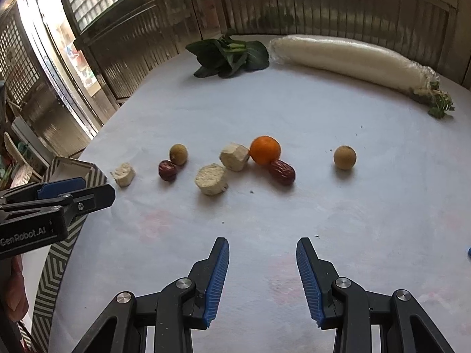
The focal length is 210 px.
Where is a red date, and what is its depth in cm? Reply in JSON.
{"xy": [167, 170], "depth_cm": 21.6}
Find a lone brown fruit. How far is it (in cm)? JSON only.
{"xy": [345, 156], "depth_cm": 18.8}
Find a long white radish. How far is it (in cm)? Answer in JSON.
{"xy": [351, 61], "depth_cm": 26.3}
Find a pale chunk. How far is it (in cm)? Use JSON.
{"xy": [124, 174], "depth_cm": 22.7}
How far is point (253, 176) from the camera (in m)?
0.212
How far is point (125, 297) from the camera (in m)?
0.062
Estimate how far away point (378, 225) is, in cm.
16.4
